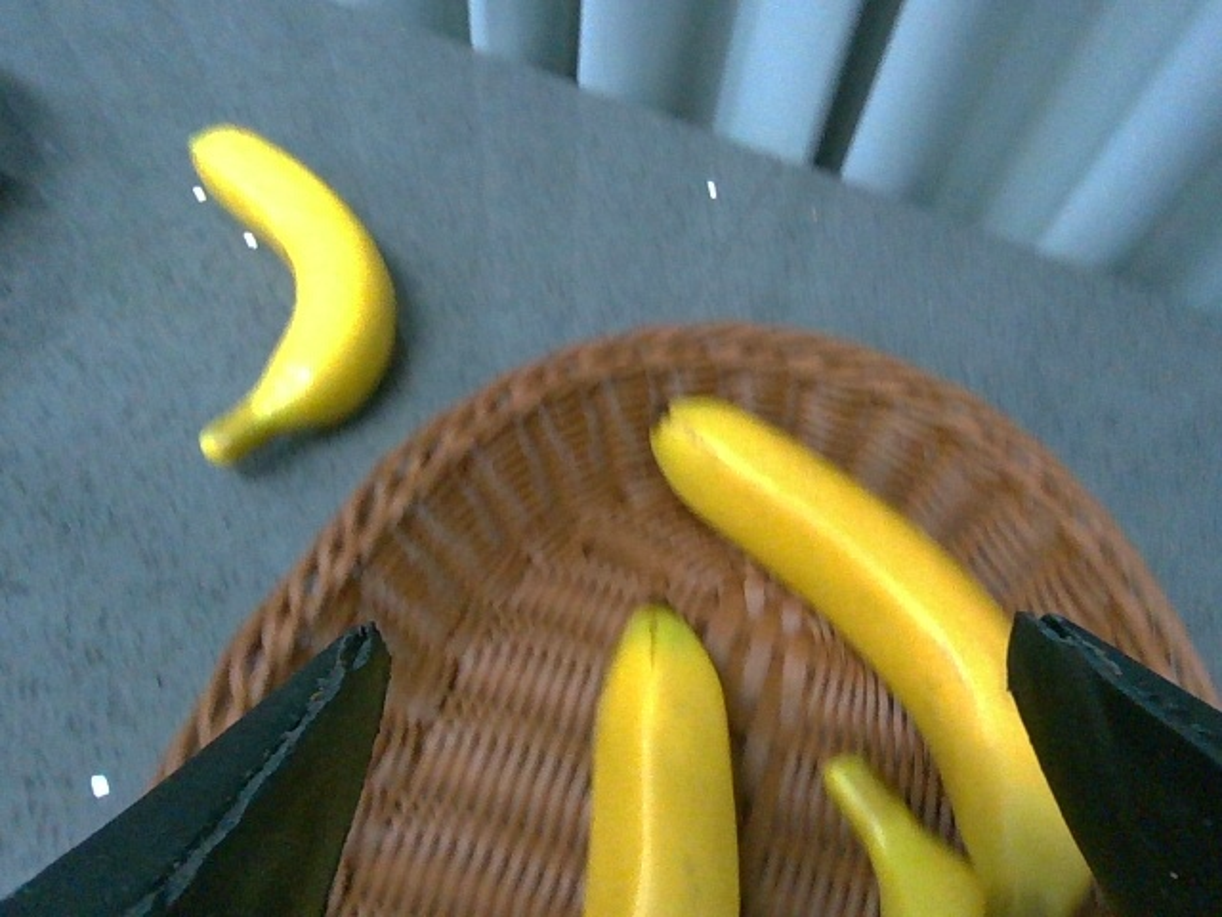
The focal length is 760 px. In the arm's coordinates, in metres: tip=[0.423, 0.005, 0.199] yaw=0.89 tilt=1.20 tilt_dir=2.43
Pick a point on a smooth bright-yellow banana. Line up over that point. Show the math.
Smooth bright-yellow banana: pixel (663, 830)
Where the gripper would land: (597, 849)
Offset right in the picture ≈ 0.016 m
Offset up in the picture ≈ 0.004 m
Picture right, in the arm's axes = (cos(yaw), sin(yaw)) = (cos(0.89), sin(0.89)) = (0.629, 0.777)
Picture up, in the arm's axes = (-sin(yaw), cos(yaw)) = (-0.777, 0.629)
Move = offset right × picture right + offset up × picture up = 0.016 × (0.629, 0.777) + 0.004 × (-0.777, 0.629) = (0.007, 0.015) m
Goal = tip + move = (0.423, 0.005) + (0.007, 0.015) = (0.430, 0.020) m
Distance to move = √(0.007² + 0.015²) = 0.017 m
Lined up already (within 0.02 m)? 0.017 < 0.02, so yes
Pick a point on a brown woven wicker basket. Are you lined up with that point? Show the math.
Brown woven wicker basket: pixel (503, 543)
Where the gripper would land: (597, 849)
Offset right in the picture ≈ -0.034 m
Offset up in the picture ≈ 0.099 m
Picture right, in the arm's axes = (cos(yaw), sin(yaw)) = (cos(0.89), sin(0.89)) = (0.629, 0.777)
Picture up, in the arm's axes = (-sin(yaw), cos(yaw)) = (-0.777, 0.629)
Move = offset right × picture right + offset up × picture up = -0.034 × (0.629, 0.777) + 0.099 × (-0.777, 0.629) = (-0.098, 0.036) m
Goal = tip + move = (0.423, 0.005) + (-0.098, 0.036) = (0.325, 0.041) m
Distance to move = √((-0.098)² + 0.036²) = 0.104 m
Lined up (within 0.02 m)? 0.104 ≥ 0.02, so no
